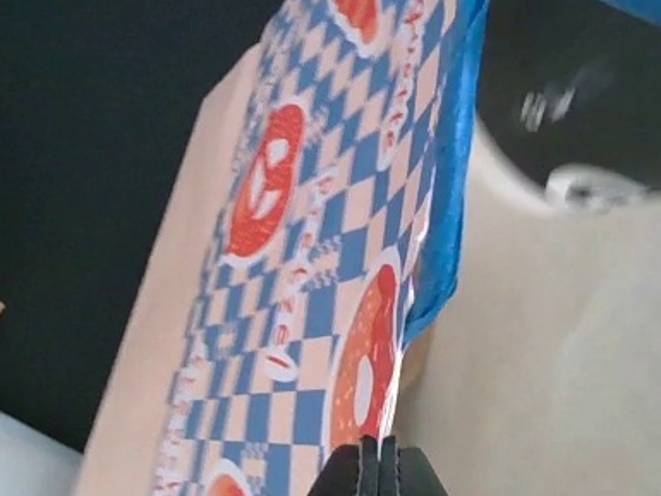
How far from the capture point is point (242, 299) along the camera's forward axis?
0.661 ft

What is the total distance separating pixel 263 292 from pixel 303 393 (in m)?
0.043

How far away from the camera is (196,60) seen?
481 mm

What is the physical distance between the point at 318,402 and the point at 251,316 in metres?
0.052

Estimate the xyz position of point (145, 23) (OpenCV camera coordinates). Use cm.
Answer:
(-13.3, -16.1, 49.1)

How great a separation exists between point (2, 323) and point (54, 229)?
0.065 meters

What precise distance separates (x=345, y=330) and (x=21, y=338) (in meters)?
0.333

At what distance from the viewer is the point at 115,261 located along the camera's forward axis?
43.1 cm

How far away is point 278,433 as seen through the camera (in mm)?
159

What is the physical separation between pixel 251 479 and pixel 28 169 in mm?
354

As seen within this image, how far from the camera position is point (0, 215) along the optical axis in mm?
441

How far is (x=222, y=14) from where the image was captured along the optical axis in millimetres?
495

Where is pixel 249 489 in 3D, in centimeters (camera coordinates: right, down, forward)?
(-2.0, 5.9, 16.6)

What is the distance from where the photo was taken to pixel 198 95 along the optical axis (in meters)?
0.472

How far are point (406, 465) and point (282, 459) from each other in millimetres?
79

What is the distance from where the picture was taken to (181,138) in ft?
1.511

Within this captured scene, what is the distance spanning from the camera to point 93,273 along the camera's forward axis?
1.406ft

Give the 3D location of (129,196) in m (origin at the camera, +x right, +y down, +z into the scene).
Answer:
(-0.130, -0.033, 0.446)
